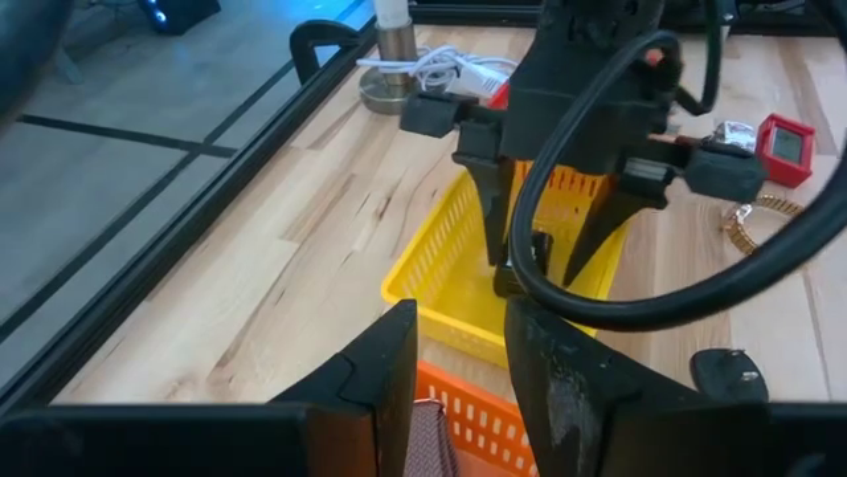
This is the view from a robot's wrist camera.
### What left-right shift would put the TCP in line with the orange basket at [483, 418] (m)?
0.017 m to the right.

### What is the current distance between the fingertips and the yellow basket at [442, 272]?
a: 0.501 m
b: 0.302 m
c: 0.182 m
d: 0.110 m
c: 0.182 m

### Is the brown braided watch strap still farther away than 0.31 m along the line the tool tip is pointing?
a: Yes
b: No
b: No

### would 0.098 m of forward travel leave the gripper short of the orange basket at [483, 418]
a: No
b: Yes
a: No

